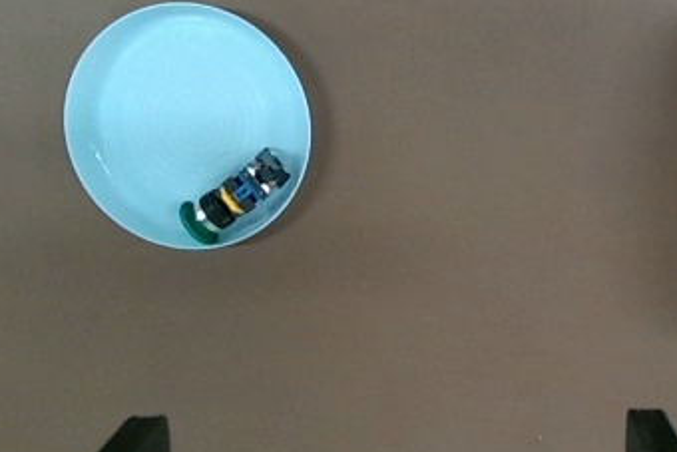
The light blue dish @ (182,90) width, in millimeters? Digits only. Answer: 186
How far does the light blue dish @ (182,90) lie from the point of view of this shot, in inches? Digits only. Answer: 23.0
